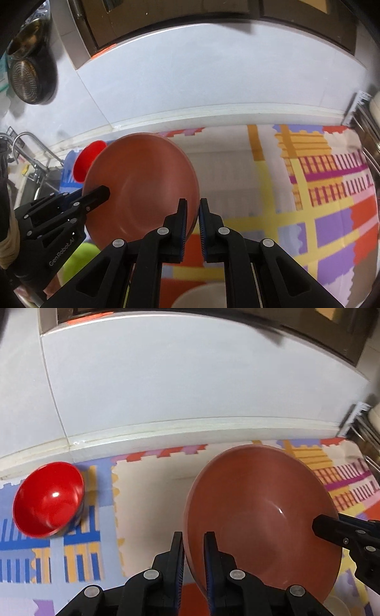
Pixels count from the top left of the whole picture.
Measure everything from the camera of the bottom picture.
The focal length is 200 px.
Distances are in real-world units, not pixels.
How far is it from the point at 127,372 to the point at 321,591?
1.032 ft

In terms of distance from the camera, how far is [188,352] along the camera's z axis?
247mm

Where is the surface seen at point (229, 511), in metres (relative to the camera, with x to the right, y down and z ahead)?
(0.029, 0.036, 0.141)

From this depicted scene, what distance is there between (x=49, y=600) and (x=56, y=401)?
0.908 feet

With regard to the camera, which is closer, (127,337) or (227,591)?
(227,591)

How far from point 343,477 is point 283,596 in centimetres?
47.6

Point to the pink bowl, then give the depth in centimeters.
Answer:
(260, 523), 14.3 centimeters

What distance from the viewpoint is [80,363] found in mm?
208

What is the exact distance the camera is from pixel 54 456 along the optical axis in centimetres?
27.8

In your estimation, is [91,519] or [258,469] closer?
[258,469]

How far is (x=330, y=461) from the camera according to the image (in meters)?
0.41

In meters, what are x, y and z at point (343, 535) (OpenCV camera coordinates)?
(0.101, 0.044, 0.093)

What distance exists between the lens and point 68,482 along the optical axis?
0.24 m

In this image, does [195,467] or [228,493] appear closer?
[228,493]

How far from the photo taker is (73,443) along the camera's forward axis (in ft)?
0.96

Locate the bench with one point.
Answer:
[146, 526]

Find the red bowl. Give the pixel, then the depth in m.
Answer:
(49, 499), 0.234 m

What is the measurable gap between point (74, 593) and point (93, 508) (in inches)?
5.06

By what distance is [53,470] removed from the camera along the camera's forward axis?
0.773ft

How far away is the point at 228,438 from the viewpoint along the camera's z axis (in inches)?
14.68
